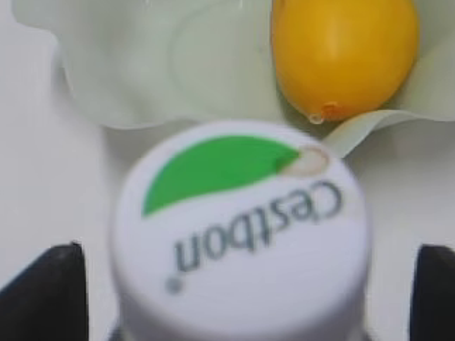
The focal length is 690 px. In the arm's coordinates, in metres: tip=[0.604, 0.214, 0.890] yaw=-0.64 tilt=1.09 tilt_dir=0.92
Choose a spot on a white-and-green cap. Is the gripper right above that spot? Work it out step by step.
White-and-green cap: pixel (242, 227)
Going straight down, the gripper lands at: (246, 315)
Error right in the picture ≈ -0.002 m
Error up in the picture ≈ -0.007 m (measured in the arm's xy plane; from this camera angle, the point appears above the landing spot)
Picture right, in the arm's axes = (cos(yaw), sin(yaw)) = (cos(-0.64), sin(-0.64)) = (0.802, -0.597)
Picture up, in the arm's axes = (-sin(yaw), cos(yaw)) = (0.597, 0.802)
Move = error right * picture right + error up * picture up = -0.002 * (0.802, -0.597) + (-0.007) * (0.597, 0.802) = (-0.006, -0.004) m
Target = tip + move = (0.604, 0.214) + (-0.006, -0.004) = (0.598, 0.210) m
Distance to move = sqrt((-0.006)^2 + (-0.004)^2) = 0.007 m
Lined up (within 0.02 m)? 0.007 < 0.02, so yes
